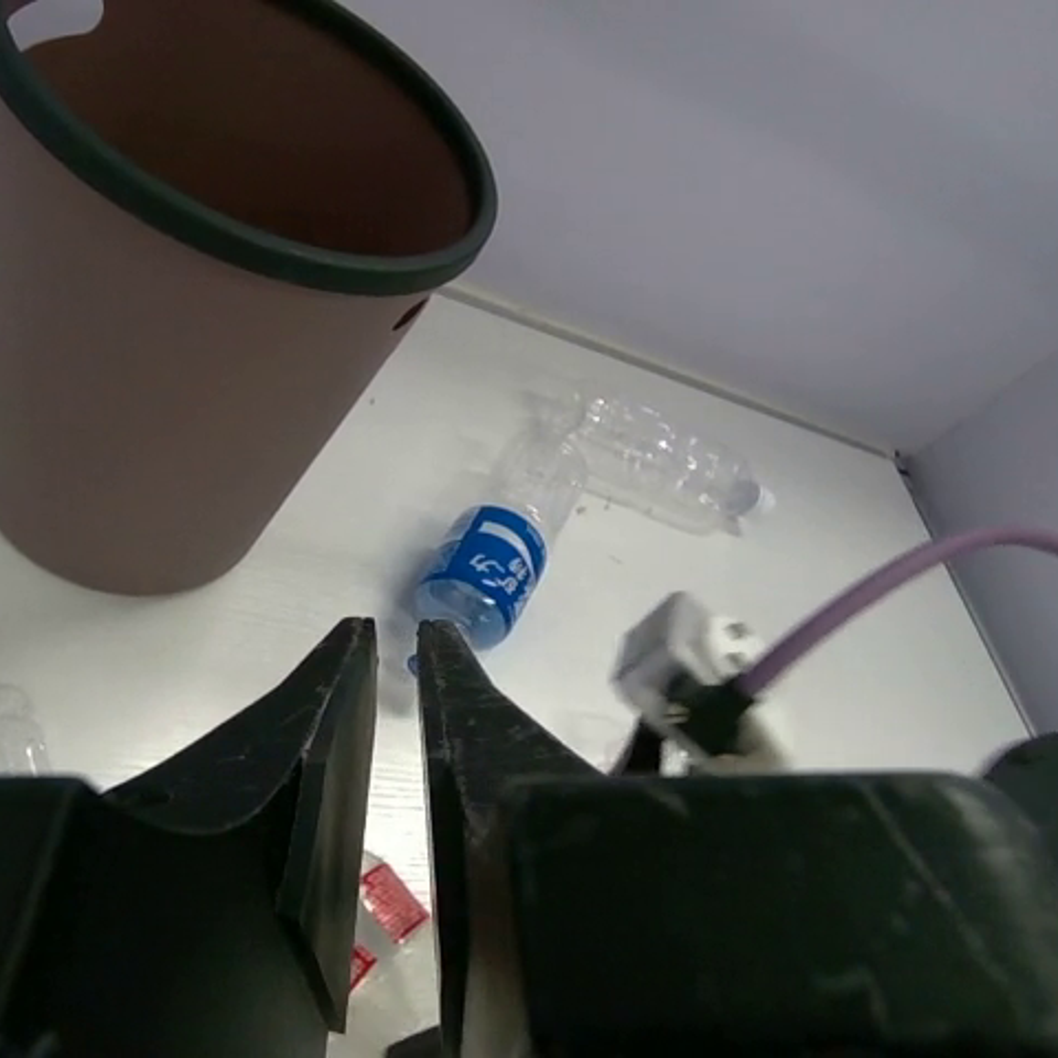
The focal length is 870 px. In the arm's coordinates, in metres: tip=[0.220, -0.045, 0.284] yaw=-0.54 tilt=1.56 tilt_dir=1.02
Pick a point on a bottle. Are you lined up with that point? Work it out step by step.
Bottle: at (477, 585)
Spot straight below the gripper: (108, 966)
Offset right in the image ≈ 0.149 m
Offset up in the image ≈ 0.201 m
Image right, in the arm's axes = (cos(yaw), sin(yaw)) = (cos(-0.54), sin(-0.54)) = (0.858, -0.514)
Image up, in the arm's axes = (-sin(yaw), cos(yaw)) = (0.514, 0.858)
Move = offset right × image right + offset up × image up = 0.149 × (0.858, -0.514) + 0.201 × (0.514, 0.858) = (0.231, 0.096) m
Target = tip + move = (0.220, -0.045) + (0.231, 0.096) = (0.451, 0.051) m
Distance to move = √(0.231² + 0.096²) = 0.250 m
Lined up (within 0.02 m)? 0.250 ≥ 0.02, so no
